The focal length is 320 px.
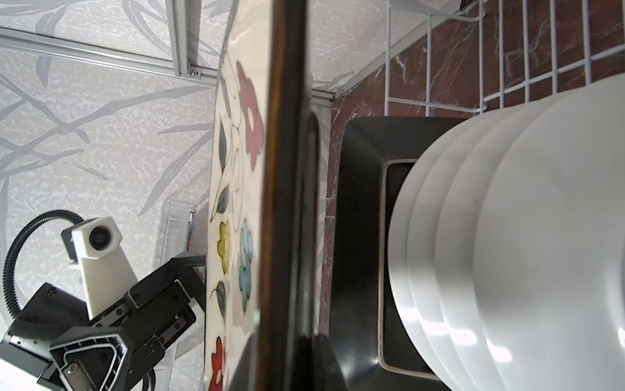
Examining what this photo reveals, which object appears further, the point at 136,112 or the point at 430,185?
the point at 136,112

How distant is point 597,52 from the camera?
0.29 meters

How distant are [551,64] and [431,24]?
21.6cm

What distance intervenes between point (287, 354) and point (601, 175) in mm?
163

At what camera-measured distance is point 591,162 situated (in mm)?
157

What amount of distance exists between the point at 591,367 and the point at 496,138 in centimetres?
10.6

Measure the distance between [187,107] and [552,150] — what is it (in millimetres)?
756

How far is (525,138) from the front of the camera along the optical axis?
17.0cm

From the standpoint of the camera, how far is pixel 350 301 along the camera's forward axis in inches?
9.63

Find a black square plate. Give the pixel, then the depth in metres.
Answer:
(360,247), 0.243 metres

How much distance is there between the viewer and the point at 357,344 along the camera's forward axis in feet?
0.79

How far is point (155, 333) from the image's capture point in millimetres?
294

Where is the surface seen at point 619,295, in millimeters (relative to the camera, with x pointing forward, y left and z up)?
(146, -124, -37)

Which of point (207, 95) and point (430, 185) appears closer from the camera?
point (430, 185)

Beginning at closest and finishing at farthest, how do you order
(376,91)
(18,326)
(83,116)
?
(18,326) < (376,91) < (83,116)

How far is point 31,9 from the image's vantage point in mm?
529

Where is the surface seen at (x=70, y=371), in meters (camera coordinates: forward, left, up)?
(0.238, 0.187, -0.126)

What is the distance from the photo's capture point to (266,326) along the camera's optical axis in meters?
0.07
